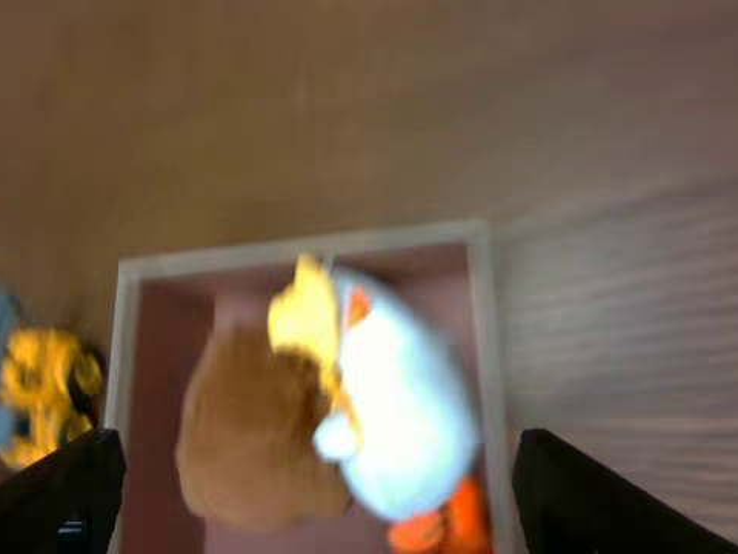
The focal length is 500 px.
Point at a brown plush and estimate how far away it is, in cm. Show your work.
Location: (262, 485)
Edge pixels: (177, 446), (323, 414)
Size in the image = sqrt((323 - 177)**2 + (446 - 414)**2) = 149 px
True size ~ 6.9 cm
Distance from the camera = focal length * true size / size in the image = 500 * 6.9 / 149 = 23.2 cm
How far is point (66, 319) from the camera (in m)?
0.387
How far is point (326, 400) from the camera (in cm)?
23.8
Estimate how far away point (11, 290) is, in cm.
41.7
